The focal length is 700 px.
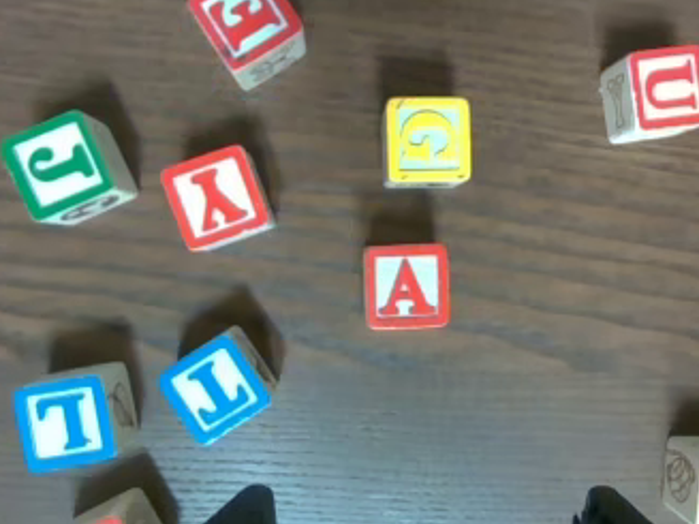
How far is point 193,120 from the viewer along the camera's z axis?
280mm

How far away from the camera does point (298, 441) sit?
28.3 cm

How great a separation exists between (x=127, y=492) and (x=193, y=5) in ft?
0.603

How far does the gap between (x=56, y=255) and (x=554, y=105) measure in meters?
0.206

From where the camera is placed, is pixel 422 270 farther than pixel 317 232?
No

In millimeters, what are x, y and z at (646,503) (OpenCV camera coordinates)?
(129, 105, 286)

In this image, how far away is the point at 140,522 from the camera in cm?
26.4

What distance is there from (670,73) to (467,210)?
0.305 ft

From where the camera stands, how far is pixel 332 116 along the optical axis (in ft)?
0.920

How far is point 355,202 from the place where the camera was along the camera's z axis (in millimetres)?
281

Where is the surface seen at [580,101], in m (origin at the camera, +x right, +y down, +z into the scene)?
(0.096, -0.067, 0.282)

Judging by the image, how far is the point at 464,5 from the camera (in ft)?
0.920

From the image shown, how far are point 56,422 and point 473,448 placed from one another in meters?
0.158

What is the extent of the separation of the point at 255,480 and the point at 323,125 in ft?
0.476

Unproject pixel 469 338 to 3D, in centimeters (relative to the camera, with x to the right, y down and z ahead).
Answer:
(5.0, 3.2, 28.3)

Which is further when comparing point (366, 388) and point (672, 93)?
point (366, 388)

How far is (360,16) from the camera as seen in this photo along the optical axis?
28.0 cm

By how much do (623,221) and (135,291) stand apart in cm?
20.0

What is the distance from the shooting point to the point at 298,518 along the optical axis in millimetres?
284

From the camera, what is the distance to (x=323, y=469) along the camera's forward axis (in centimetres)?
28.3
